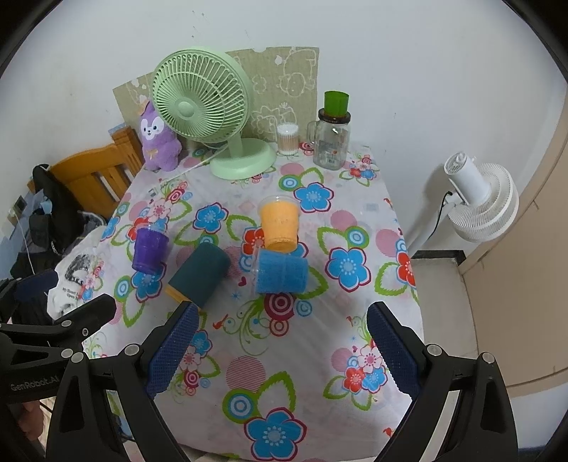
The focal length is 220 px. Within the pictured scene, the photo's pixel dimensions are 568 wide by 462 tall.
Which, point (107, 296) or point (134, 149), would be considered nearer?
point (107, 296)

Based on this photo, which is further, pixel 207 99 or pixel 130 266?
pixel 130 266

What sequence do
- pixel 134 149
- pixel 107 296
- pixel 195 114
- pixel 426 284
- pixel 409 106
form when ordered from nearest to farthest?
pixel 107 296, pixel 195 114, pixel 409 106, pixel 134 149, pixel 426 284

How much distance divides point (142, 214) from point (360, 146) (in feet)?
2.08

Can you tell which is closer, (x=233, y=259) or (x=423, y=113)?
(x=233, y=259)

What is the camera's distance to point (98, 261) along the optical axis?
1.287ft

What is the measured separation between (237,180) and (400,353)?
49.9 centimetres

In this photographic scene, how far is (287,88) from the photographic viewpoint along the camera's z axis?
18.24 inches

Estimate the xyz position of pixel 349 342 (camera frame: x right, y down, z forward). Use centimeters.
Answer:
(10.1, 14.9, 29.4)

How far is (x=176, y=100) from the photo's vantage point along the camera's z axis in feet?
0.97

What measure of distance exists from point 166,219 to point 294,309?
348mm

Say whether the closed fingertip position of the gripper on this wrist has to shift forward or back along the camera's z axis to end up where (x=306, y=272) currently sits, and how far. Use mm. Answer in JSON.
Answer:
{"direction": "forward", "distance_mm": 183}

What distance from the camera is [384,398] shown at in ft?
0.78

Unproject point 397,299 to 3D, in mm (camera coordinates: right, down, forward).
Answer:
(195, 94, 326)

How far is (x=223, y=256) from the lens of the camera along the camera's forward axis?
1.117 ft

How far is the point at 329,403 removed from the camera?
0.805ft

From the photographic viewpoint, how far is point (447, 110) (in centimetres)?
42.8

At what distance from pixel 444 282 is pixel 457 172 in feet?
3.06

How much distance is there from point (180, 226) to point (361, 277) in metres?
0.38

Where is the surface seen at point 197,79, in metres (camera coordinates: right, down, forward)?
(-0.136, -0.263, 0.257)

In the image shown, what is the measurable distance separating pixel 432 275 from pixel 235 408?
1.32 metres

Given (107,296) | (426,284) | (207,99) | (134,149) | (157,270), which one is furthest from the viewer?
(426,284)

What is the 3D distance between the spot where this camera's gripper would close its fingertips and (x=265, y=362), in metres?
0.21

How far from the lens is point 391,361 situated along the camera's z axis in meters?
0.08

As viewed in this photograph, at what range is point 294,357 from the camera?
11.34 inches

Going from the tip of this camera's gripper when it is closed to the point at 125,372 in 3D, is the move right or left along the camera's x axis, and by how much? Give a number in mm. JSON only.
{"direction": "left", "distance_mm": 57}

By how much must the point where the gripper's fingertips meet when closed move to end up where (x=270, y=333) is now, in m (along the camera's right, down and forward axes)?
(-0.019, 0.100, 0.181)
